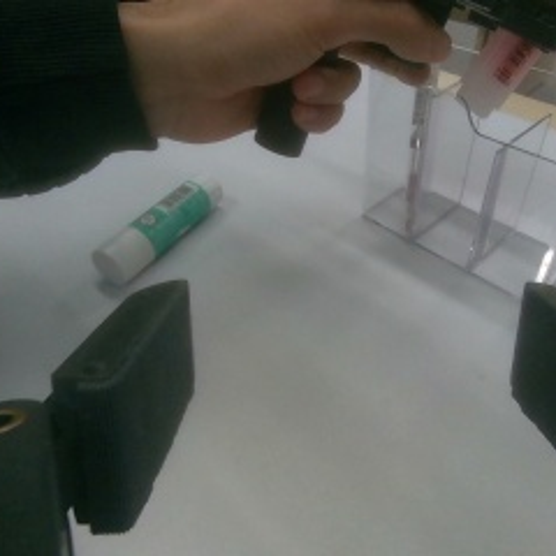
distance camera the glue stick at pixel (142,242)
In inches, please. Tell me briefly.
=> The glue stick at pixel (142,242) sits 11.6 in from the camera.
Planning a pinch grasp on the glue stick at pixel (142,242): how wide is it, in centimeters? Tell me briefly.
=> Side to side, the width of the glue stick at pixel (142,242) is about 2.5 cm.
